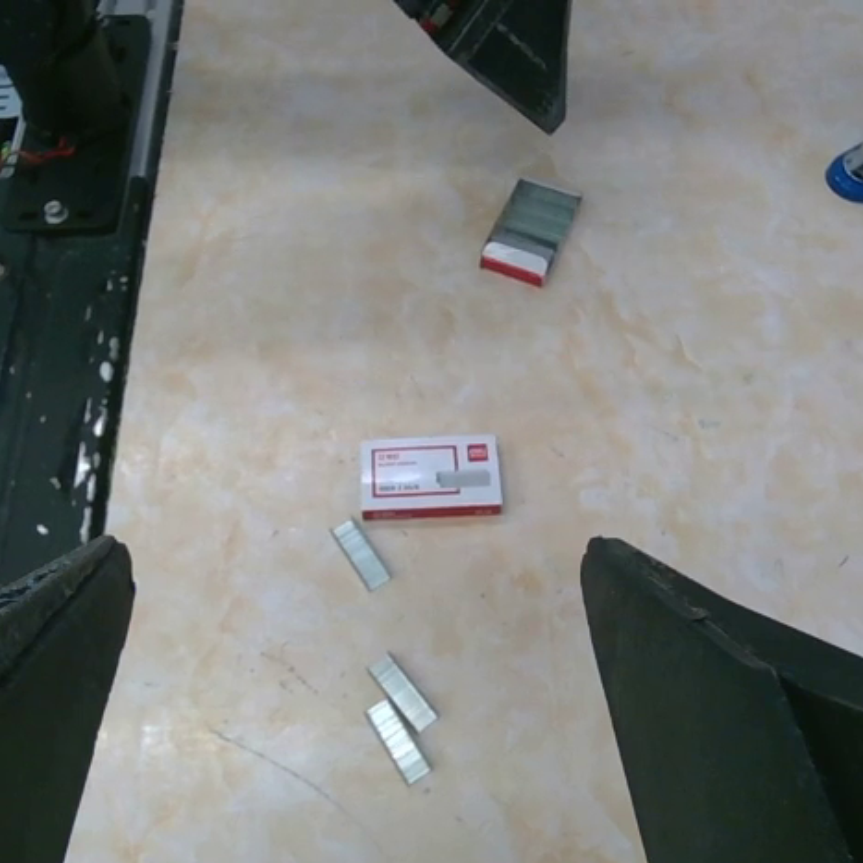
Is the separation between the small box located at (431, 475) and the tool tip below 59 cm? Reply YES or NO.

YES

